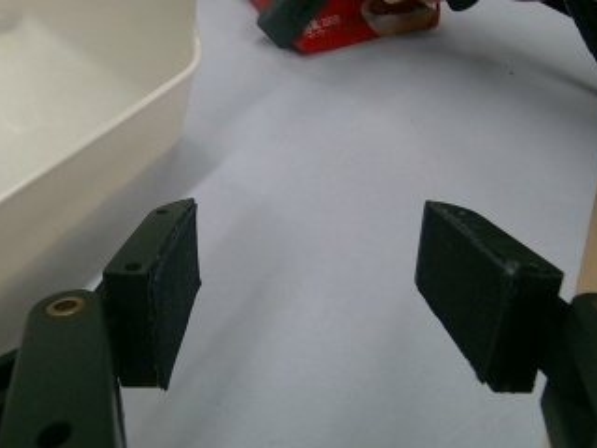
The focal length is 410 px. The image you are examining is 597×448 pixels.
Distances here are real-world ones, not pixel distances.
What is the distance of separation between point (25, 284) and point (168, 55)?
0.372 feet

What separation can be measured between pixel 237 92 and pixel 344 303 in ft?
0.44

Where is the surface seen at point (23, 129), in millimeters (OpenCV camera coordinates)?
(-129, -44, 180)

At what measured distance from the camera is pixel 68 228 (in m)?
0.15

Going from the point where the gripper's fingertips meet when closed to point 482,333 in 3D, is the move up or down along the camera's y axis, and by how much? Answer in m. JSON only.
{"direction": "down", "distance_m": 0.020}

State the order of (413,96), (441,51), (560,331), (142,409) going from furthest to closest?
(441,51) > (413,96) > (142,409) > (560,331)

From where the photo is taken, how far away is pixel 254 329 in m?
0.16

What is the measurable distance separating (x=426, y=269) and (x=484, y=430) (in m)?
0.10

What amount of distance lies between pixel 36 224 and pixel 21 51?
130 millimetres

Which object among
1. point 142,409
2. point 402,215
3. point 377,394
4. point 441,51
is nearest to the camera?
point 142,409

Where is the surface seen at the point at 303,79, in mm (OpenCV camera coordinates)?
(3, -90, 253)

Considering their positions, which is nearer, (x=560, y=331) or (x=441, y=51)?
(x=560, y=331)

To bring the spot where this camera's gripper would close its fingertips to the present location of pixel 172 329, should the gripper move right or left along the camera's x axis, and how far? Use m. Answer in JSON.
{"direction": "left", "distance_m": 0.028}

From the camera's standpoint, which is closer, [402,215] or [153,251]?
[153,251]

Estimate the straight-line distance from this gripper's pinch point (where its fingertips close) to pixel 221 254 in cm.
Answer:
7.3

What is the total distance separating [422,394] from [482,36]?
0.985 feet

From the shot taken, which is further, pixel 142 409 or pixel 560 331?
pixel 142 409

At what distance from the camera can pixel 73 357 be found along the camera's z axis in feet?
0.19

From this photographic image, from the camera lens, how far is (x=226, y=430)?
14.1 centimetres

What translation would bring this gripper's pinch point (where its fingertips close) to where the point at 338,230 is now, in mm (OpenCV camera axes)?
(18, 1, 87)

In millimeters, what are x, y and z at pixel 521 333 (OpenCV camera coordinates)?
(41, 20, 77)

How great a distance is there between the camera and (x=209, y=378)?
0.15 m

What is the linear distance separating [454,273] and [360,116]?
0.17 meters

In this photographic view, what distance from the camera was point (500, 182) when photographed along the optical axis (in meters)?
0.25

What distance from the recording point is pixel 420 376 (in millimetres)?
172

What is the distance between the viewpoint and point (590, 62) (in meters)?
0.36

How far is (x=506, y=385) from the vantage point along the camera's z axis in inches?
3.20
